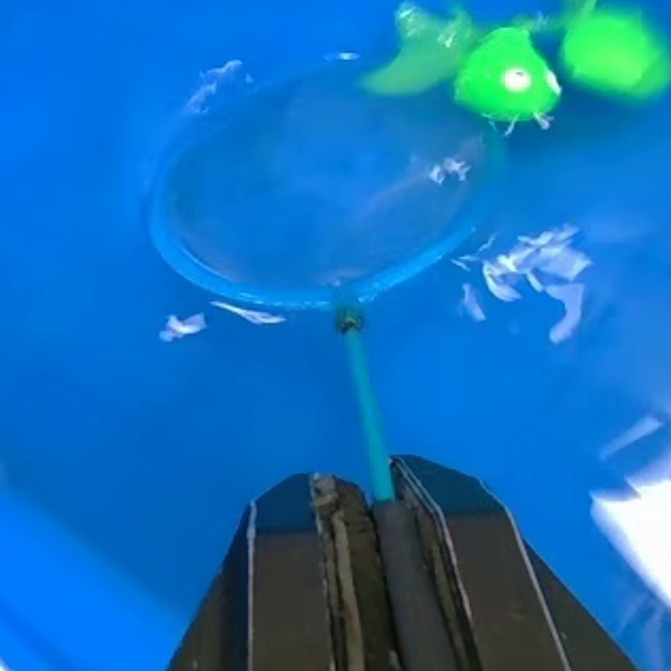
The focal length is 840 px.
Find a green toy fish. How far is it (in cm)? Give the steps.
Pixel: (614, 54)
Opposite edges: (383, 92), (644, 16)
Span in the image = √((644 - 383)² + (92 - 16)²) = 272 px
Actual span ≈ 5.3 cm
Depth = focal length · actual span / span in the image = 840 · 5.3 / 272 = 16.4 cm
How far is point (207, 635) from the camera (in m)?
0.07
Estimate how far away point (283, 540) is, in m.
0.07
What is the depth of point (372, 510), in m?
0.08
